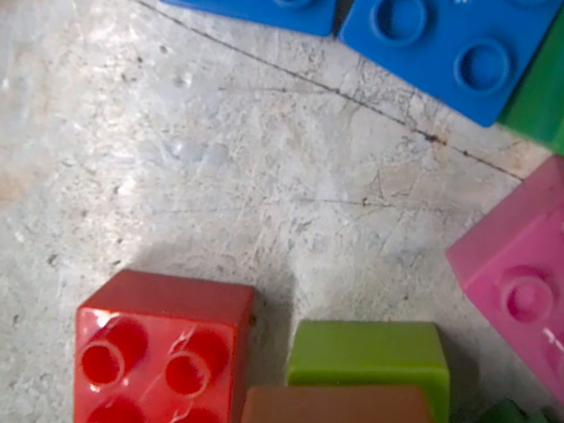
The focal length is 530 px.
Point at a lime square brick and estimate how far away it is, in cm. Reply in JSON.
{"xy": [342, 351], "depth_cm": 10.8}
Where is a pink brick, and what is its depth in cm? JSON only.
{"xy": [563, 272], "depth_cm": 9.9}
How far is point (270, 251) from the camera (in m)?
0.119
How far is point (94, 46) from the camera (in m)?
0.113
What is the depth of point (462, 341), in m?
0.121
